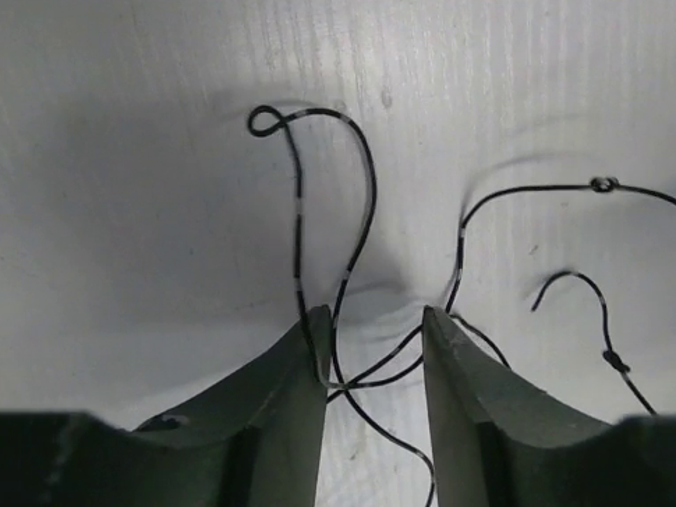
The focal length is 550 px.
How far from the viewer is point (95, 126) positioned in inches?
4.67

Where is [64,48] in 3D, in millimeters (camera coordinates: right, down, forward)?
(-54, -41, 112)

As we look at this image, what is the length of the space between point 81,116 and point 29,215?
0.080ft

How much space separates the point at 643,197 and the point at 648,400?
0.284 feet

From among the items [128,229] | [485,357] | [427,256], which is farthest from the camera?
[427,256]

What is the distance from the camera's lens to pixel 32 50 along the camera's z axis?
111 millimetres

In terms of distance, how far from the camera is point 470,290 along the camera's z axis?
0.16 meters

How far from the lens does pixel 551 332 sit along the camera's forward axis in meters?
0.17

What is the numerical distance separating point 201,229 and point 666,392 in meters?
0.18

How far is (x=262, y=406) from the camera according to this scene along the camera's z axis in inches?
3.21

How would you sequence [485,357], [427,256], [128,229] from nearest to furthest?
[485,357], [128,229], [427,256]

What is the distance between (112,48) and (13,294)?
0.193 feet

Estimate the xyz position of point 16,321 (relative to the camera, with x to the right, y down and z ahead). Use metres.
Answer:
(-0.073, 0.015, 0.129)

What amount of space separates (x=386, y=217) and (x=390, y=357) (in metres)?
0.04

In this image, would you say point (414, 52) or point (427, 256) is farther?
point (427, 256)

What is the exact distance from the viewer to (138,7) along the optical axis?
4.44 inches

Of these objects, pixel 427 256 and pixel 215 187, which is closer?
pixel 215 187

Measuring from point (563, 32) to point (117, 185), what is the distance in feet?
0.38

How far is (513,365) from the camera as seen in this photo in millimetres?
175

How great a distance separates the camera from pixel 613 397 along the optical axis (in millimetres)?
195

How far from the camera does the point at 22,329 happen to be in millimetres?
130

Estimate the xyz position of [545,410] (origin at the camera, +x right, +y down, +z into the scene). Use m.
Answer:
(0.030, 0.022, 0.075)
